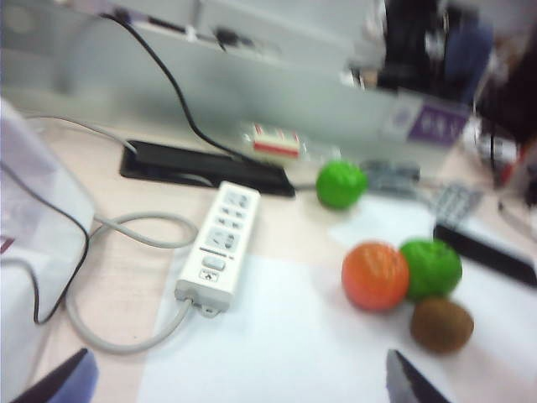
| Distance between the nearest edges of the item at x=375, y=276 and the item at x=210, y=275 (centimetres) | 10.9 cm |
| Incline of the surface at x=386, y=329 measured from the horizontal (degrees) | 2 degrees |
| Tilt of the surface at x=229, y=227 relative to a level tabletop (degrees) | 1 degree |
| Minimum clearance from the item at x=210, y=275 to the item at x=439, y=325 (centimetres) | 19.6 cm |
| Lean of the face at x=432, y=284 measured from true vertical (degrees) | 18 degrees |
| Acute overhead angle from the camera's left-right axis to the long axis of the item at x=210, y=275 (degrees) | 83 degrees |
